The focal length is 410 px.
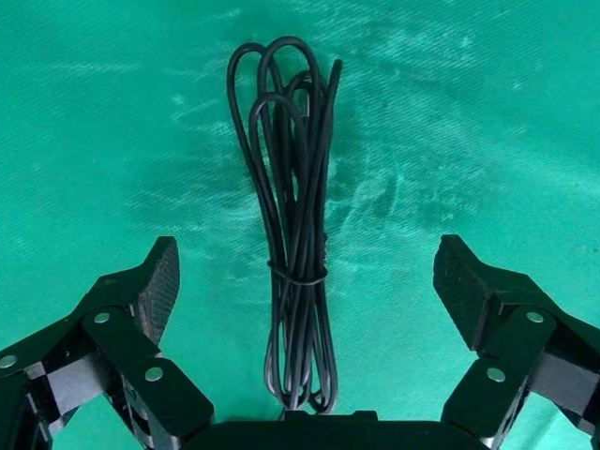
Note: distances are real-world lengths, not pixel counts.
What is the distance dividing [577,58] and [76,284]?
0.227 metres

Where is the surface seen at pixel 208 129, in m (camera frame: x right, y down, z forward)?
(-0.035, -0.037, 0.156)

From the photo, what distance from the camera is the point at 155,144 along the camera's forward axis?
0.155 meters

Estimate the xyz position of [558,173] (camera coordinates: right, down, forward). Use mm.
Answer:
(115, -23, 187)

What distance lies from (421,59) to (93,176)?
0.135 m

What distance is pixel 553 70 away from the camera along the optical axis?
0.558 feet

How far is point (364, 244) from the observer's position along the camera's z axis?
18.3 centimetres

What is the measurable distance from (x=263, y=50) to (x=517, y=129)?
4.38 inches

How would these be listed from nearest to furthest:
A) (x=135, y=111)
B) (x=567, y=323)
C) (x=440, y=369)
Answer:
(x=567, y=323), (x=135, y=111), (x=440, y=369)

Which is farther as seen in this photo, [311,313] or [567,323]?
[311,313]

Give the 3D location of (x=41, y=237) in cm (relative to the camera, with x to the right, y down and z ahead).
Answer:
(-10.4, 0.5, 16.0)

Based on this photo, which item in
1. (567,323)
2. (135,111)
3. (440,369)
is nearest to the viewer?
(567,323)

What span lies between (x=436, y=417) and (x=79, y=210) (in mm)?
210

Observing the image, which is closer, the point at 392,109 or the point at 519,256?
the point at 392,109

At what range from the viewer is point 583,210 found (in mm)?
196

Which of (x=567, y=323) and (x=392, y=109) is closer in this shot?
(x=567, y=323)

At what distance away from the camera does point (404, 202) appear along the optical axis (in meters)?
0.179

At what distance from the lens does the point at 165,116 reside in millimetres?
152

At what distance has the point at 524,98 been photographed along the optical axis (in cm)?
17.2

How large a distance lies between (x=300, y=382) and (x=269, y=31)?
5.25 inches

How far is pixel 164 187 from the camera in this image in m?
0.161

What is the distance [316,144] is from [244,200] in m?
0.039

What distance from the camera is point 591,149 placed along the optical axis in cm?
18.5
